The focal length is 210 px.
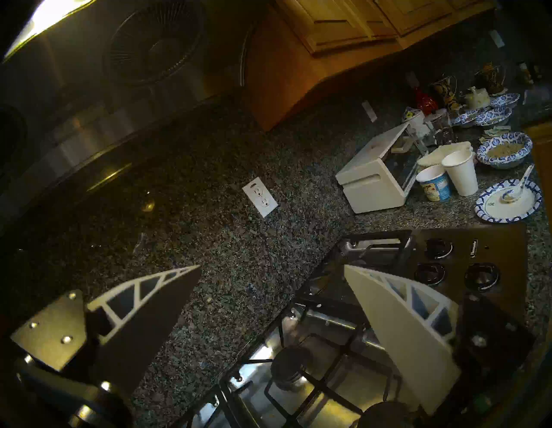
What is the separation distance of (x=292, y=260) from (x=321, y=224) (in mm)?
175

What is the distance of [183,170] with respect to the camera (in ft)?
1.796

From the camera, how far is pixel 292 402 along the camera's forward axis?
32.5 centimetres

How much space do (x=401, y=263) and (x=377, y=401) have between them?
0.977 feet

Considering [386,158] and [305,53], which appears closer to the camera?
[305,53]

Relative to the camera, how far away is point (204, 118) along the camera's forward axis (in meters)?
0.591

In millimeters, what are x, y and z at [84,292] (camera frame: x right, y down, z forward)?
(-423, 180, 397)

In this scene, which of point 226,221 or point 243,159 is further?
point 243,159

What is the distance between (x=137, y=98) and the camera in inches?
16.12

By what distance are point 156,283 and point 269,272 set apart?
57.1 centimetres

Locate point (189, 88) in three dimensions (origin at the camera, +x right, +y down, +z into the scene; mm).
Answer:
(-211, -314, 500)

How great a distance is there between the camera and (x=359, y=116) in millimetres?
973

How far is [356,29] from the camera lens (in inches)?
21.86

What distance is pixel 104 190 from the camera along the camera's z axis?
0.449m

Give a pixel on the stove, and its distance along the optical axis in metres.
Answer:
[328, 373], 0.338 metres

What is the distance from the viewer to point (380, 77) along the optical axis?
3.805 ft

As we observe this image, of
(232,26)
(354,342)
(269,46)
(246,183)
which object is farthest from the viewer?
(246,183)

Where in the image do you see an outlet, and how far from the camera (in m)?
(259, 196), 0.649 m

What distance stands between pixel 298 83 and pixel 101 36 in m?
0.422
